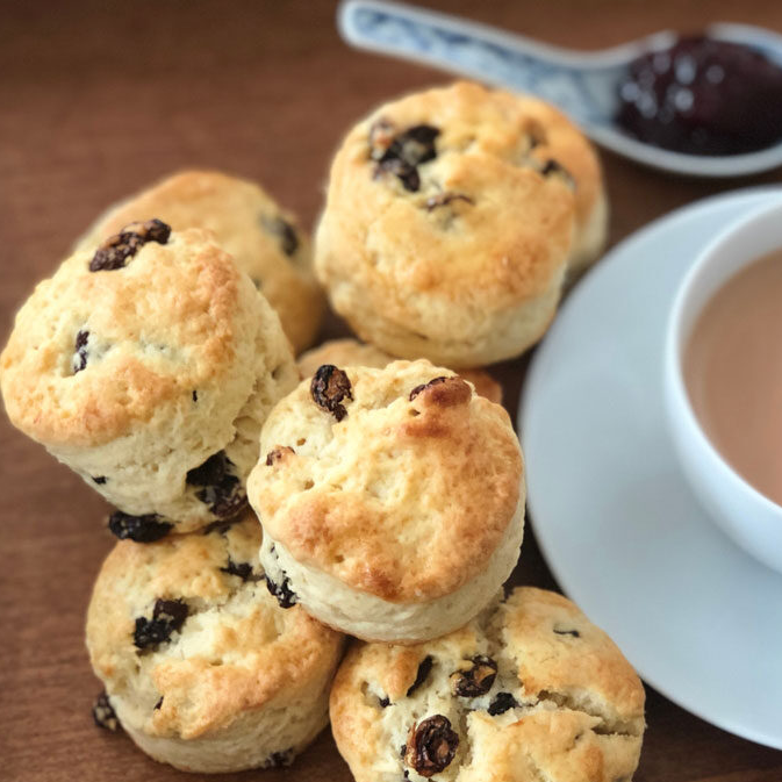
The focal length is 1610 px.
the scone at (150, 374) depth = 32.0 centimeters
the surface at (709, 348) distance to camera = 38.4 centimeters
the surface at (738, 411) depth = 37.2 centimeters
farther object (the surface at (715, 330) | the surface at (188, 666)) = The surface at (715, 330)
